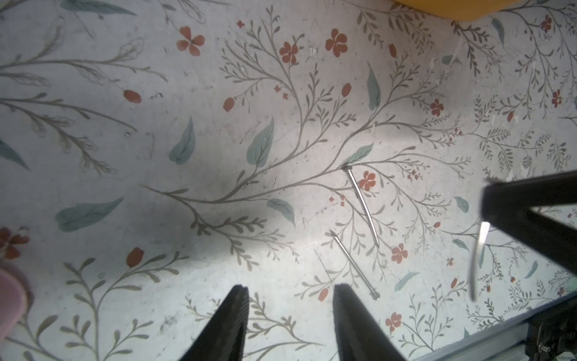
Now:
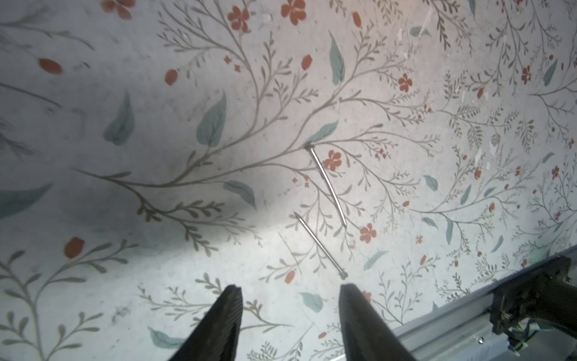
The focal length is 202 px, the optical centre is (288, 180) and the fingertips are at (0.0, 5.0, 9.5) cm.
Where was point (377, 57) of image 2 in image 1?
[411, 84]
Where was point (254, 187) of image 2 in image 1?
[294, 205]
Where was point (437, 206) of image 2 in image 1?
[468, 228]
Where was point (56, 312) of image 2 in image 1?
[114, 318]
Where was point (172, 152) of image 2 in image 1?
[224, 171]
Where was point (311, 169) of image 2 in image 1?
[347, 189]
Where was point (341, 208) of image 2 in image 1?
[374, 227]
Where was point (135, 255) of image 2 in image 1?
[185, 266]
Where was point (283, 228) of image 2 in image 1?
[319, 245]
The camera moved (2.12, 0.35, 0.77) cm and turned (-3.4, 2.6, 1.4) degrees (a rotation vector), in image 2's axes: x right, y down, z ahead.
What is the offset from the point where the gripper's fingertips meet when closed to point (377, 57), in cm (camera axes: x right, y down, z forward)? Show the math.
In image 1: (411, 84)
Lens distortion: small
With the camera's turn undone = (411, 84) rotated by (3.4, -2.6, -1.4) degrees = (400, 69)
Shift in x = 400 - 377 = 23 px
Pixels from centre = 400 - 288 = 112 px
Depth = (focal length × move right - pixels from centre × move ahead) / shift = (202 × 2.12 - 112 × 0.77) / 23 = (428.24 - 86.24) / 23 = 342 / 23 = 14.9 cm
Right of the camera ≈ 6.6 cm
Down from the camera ≈ -8.5 cm
From the fingertips = (right, down, depth) - fingertips = (6.6, -8.5, 14.9) - (0.0, 5.0, 9.5) = (6.6, -13.5, 5.4) cm
Is that point where the fingertips would close? no
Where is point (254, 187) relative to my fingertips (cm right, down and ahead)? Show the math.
In image 1: (294, 205)
Lens distortion: small
With the camera's turn undone = (294, 205) rotated by (3.4, -2.6, -1.4) degrees = (285, 193)
Shift in x = 285 - 254 = 31 px
Pixels from centre = 285 - 288 = -3 px
Depth = (focal length × move right - pixels from centre × move ahead) / shift = (202 × 2.12 - (-3) × 0.77) / 31 = (428.24 - (-2.31)) / 31 = 430.55 / 31 = 13.9 cm
Right of the camera = (x - centre x) × depth / focal length = (254 - 288) × 13.9 / 202 = -2.3 cm
Down from the camera = (y - centre y) × depth / focal length = (187 - 180) × 13.9 / 202 = 0.5 cm
From the fingertips = (right, down, depth) - fingertips = (-2.3, 0.5, 13.9) - (0.0, 5.0, 9.5) = (-2.3, -4.5, 4.4) cm
Is that point where the fingertips would close? no
